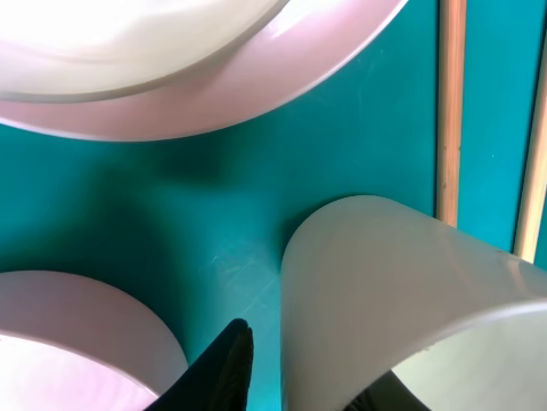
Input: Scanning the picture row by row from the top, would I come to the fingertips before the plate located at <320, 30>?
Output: no
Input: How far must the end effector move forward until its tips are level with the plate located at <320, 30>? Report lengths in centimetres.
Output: 3.9 cm
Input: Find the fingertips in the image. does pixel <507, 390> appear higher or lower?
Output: lower
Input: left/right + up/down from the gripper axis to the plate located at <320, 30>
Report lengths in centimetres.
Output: right: 0.8 cm and up: 7.1 cm
